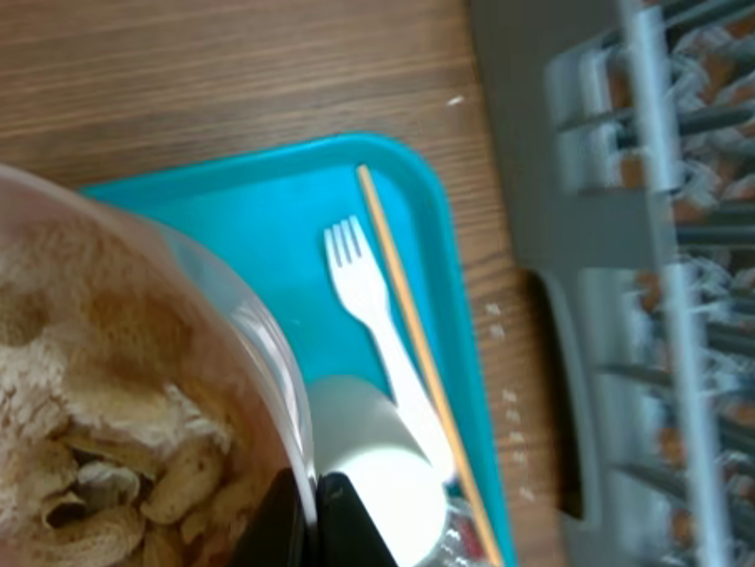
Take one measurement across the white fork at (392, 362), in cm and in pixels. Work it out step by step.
True size ~ 15.5 cm
Opposite edges: (334, 225), (444, 482)
Size in the image = sqrt((444 - 334)**2 + (482 - 225)**2) = 280 px
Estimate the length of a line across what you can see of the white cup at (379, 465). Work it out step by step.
True size ~ 9.6 cm
Opposite edges: (313, 387), (440, 537)
Size in the image = sqrt((440 - 313)**2 + (537 - 387)**2) = 197 px
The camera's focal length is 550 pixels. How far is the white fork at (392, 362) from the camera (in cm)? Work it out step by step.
Depth = focal length * true size / size in the image = 550 * 15.5 / 280 = 30.4 cm
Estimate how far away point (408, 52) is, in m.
0.284
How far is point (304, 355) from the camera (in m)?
0.289
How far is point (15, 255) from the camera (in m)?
0.125
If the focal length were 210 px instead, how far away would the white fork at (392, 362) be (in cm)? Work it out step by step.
Depth = focal length * true size / size in the image = 210 * 15.5 / 280 = 11.6 cm
